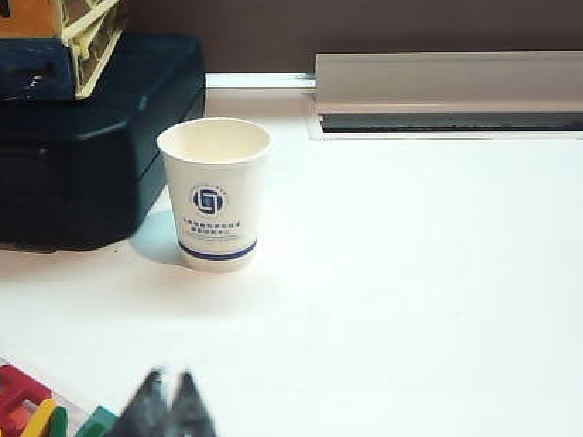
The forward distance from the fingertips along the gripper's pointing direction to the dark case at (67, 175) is 29.4 centimetres.
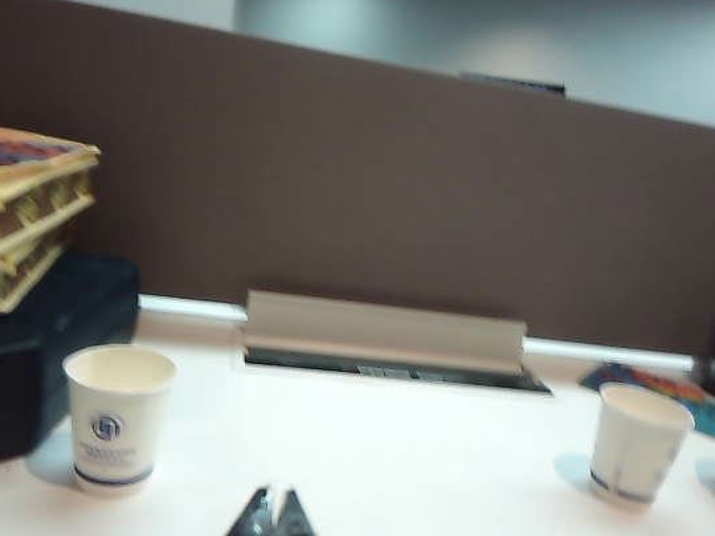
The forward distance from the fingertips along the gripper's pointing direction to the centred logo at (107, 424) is 23.1 centimetres.
